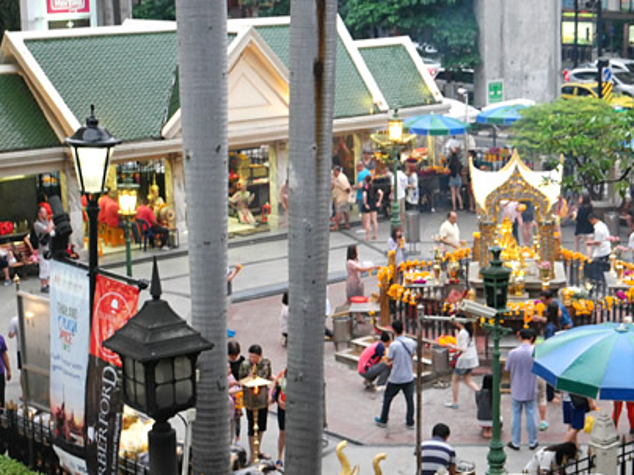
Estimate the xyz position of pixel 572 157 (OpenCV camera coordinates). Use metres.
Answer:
(5.80, -1.83, 31.75)

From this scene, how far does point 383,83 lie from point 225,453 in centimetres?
2192

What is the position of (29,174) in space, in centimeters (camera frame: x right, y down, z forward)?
(-582, -127, 2918)

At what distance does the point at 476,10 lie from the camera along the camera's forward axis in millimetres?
45843

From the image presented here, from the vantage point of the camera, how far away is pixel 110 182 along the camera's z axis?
1113 inches

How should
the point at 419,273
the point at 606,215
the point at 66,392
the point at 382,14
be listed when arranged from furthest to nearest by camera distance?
the point at 382,14 > the point at 606,215 > the point at 419,273 > the point at 66,392

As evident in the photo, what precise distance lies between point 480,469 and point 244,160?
52.6ft

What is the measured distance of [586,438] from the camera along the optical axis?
18.7m

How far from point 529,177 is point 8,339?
9.29 meters

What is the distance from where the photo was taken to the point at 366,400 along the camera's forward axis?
20.7 metres

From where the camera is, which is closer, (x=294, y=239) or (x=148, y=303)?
(x=148, y=303)

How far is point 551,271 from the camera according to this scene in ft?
79.0

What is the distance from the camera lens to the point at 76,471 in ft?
38.7

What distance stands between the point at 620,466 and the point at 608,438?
3.71 ft

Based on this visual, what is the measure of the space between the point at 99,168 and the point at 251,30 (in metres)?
17.1

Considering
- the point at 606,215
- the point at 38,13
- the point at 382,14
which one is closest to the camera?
the point at 606,215

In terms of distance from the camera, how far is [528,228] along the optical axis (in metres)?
28.3

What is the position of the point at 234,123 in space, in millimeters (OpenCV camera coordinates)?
(-1771, -2478, 30721)

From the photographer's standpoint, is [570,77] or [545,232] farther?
[570,77]

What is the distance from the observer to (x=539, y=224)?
2440cm

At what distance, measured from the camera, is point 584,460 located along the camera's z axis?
15.7 m

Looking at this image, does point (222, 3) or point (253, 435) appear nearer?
point (222, 3)

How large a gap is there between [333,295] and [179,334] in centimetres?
1796
